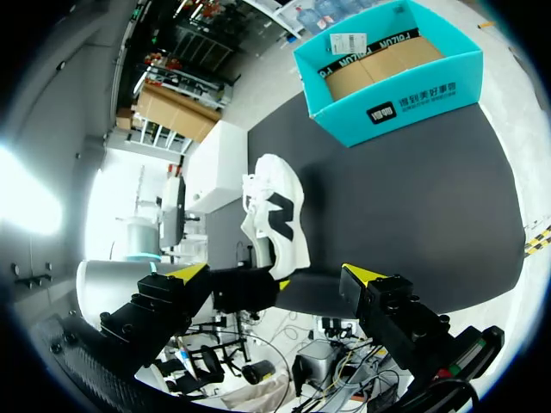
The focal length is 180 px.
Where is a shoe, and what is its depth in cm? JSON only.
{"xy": [272, 191], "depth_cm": 39.1}
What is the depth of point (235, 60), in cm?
363.4
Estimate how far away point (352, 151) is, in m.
0.407
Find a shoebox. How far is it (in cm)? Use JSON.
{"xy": [393, 66], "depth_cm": 31.3}
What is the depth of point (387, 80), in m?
0.202
